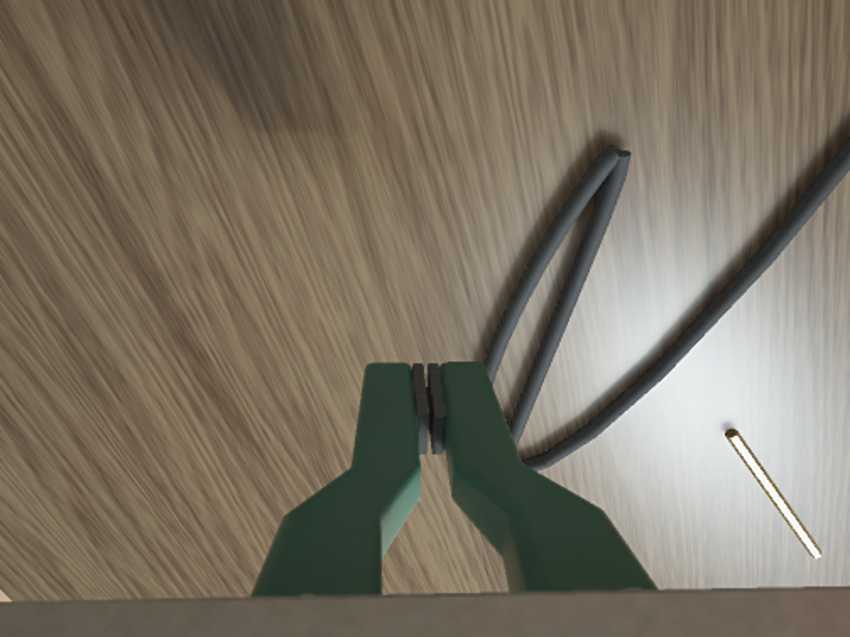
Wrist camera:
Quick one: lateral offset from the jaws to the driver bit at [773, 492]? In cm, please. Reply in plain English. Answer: Measured sideways from the fingers, the position of the driver bit at [773, 492] is 11.5 centimeters to the right.
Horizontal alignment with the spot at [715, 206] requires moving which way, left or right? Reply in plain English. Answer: The spot at [715, 206] is positioned to the gripper's right.
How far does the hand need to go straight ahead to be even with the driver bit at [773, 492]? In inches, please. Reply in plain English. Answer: Along where the gripper points, the separation between its tips and the driver bit at [773, 492] is 1.4 inches.
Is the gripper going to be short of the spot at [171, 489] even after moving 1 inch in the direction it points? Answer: yes
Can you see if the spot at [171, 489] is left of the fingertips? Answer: yes
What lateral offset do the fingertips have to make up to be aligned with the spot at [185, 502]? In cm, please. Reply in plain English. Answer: In the left-right direction, the spot at [185, 502] is displaced from the claw by 7.5 centimeters to the left.
